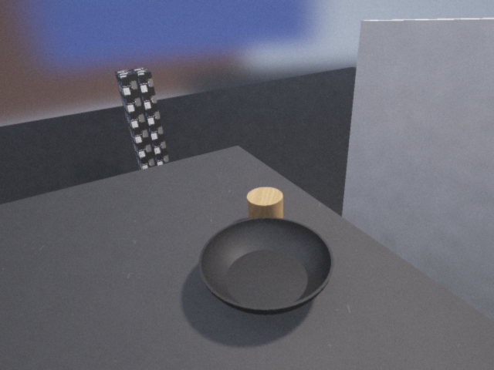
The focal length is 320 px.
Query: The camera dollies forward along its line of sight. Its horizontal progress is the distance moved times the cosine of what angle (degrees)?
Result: 29
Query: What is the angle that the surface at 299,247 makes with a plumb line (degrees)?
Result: 44
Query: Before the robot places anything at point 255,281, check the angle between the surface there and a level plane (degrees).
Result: 0
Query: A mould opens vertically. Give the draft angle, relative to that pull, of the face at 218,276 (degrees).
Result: 46
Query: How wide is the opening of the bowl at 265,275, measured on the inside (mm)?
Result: 137
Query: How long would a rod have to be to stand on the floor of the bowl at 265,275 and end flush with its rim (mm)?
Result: 31
